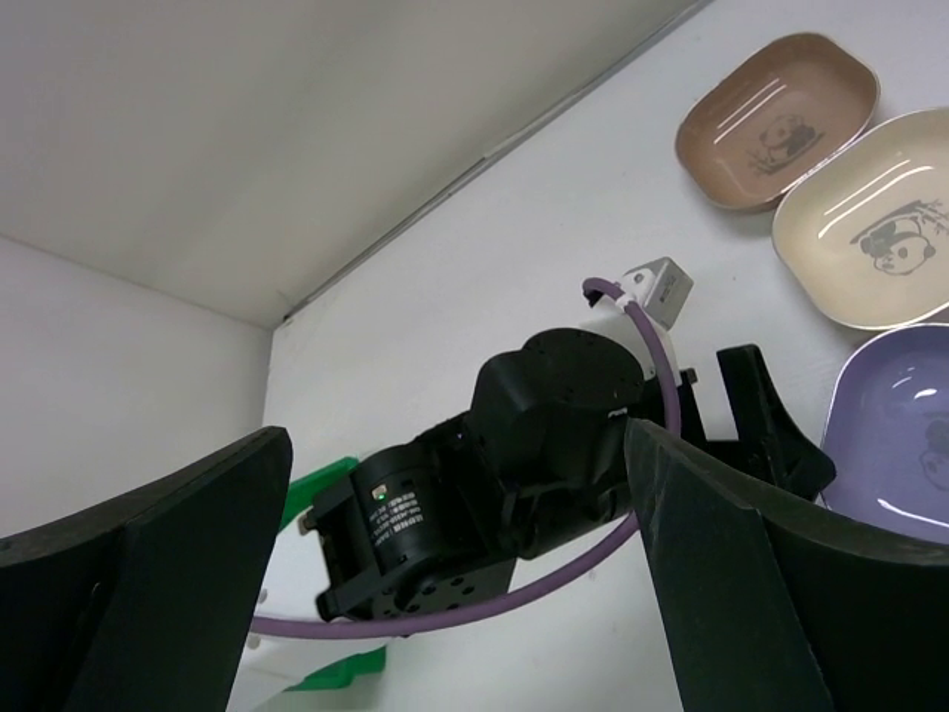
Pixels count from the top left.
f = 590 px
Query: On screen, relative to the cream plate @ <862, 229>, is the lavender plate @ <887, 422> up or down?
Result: down
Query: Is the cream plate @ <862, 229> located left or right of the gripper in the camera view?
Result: right
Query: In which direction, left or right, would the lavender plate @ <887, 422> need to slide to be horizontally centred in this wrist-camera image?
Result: left
